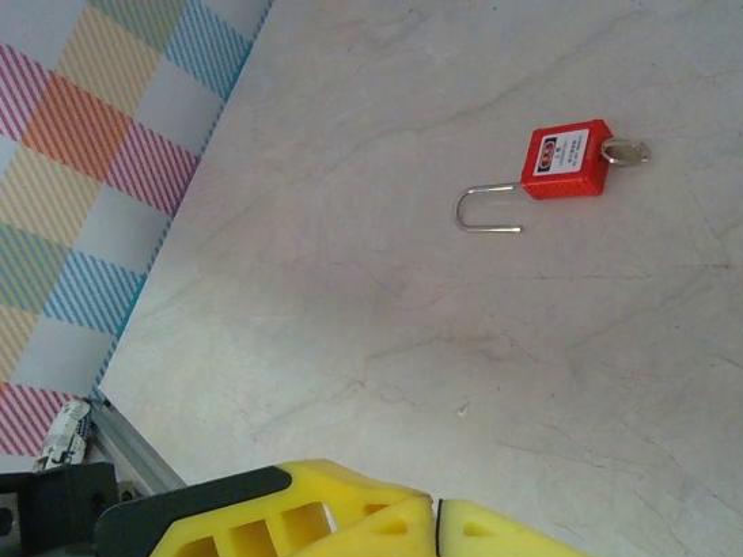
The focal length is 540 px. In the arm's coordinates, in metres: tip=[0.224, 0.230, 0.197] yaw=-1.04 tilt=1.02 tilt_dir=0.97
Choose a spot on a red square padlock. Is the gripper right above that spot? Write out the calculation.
Red square padlock: pixel (565, 166)
Spot straight below the gripper: (679, 550)
Error right in the image: about -0.018 m
Error up in the image: about 0.203 m
Image right, in the arm's axes = (cos(yaw), sin(yaw)) = (cos(-1.04), sin(-1.04)) = (0.506, -0.862)
Image up, in the arm's axes = (-sin(yaw), cos(yaw)) = (0.862, 0.506)
Move = error right * image right + error up * image up = -0.018 * (0.506, -0.862) + 0.203 * (0.862, 0.506) = (0.166, 0.118) m
Target = tip + move = (0.224, 0.230) + (0.166, 0.118) = (0.390, 0.348) m
Length of the move = sqrt(0.166^2 + 0.118^2) = 0.204 m
Lined up (within 0.02 m)? 0.204 >= 0.02, so no
